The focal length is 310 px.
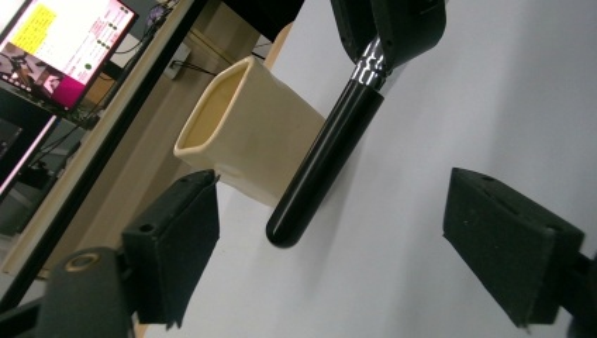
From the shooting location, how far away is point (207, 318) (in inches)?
11.63

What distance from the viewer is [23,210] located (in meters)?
1.594

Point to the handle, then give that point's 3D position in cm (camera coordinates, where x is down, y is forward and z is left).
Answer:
(324,159), at (-0.4, 12.8, -1.1)

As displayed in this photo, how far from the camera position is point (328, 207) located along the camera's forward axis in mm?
251

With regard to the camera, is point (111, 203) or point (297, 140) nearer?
point (297, 140)

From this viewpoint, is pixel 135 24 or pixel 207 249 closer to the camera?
pixel 207 249

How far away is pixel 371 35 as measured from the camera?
0.128 metres

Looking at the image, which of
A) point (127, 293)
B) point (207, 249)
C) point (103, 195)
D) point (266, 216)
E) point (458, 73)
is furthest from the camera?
point (103, 195)

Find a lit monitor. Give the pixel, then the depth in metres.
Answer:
[62, 42], 1.379 metres

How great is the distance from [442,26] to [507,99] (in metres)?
0.108

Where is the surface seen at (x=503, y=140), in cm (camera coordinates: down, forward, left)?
(-1.7, 17.6, -11.9)

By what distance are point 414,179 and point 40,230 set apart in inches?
52.74

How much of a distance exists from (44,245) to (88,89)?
901 mm

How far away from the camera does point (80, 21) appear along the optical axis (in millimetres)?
1400

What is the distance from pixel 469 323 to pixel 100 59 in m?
1.794

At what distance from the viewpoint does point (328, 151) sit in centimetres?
12.8

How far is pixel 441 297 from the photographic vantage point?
0.160 m

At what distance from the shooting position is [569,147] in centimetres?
15.1

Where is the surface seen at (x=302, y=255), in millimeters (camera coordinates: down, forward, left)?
(70, 247, -2)
